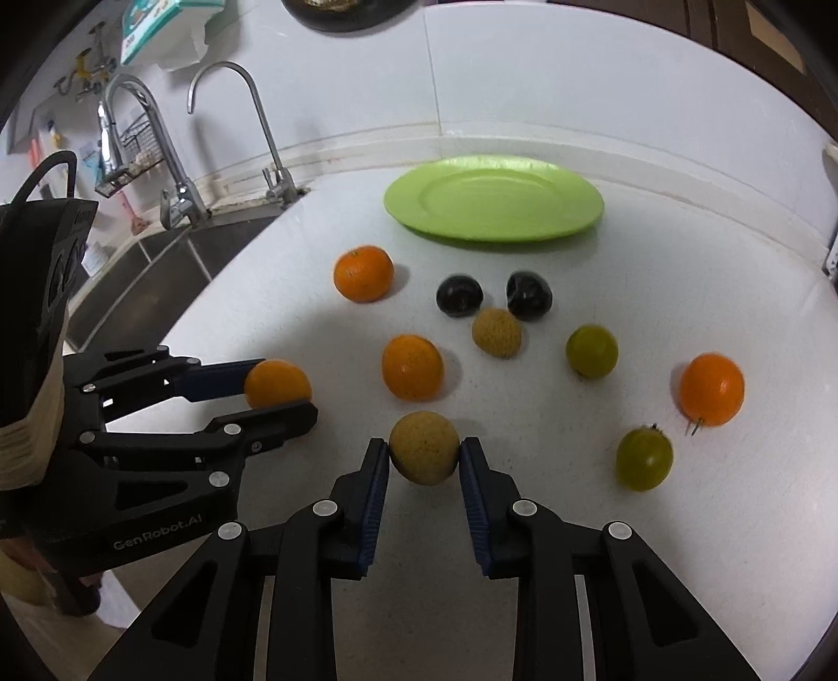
### Width across the orange at column 411, row 360, please. Give it in centimetres.
3.0 cm

### The tan speckled fruit at column 423, row 438 or the green plate, which one's closer?
the tan speckled fruit

### dist the green plate at column 466, row 197 to the orange at column 411, row 360 (centimetres)?
22.8 cm

